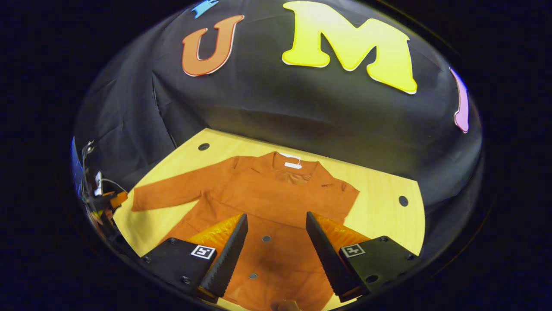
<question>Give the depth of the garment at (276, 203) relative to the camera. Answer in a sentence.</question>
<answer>The garment at (276, 203) appears at a camera distance of 0.351 m.</answer>
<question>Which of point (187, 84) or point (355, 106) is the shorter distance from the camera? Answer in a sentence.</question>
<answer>Of point (187, 84) and point (355, 106), the shallower in depth is point (355, 106).</answer>
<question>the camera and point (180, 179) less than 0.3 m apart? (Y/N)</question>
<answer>N</answer>
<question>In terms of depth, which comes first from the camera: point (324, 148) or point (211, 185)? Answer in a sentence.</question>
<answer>Measured from the camera, the closer of point (324, 148) and point (211, 185) is point (211, 185).</answer>
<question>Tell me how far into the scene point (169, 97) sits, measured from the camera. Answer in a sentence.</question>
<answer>The camera is separated from point (169, 97) by 0.494 m.</answer>
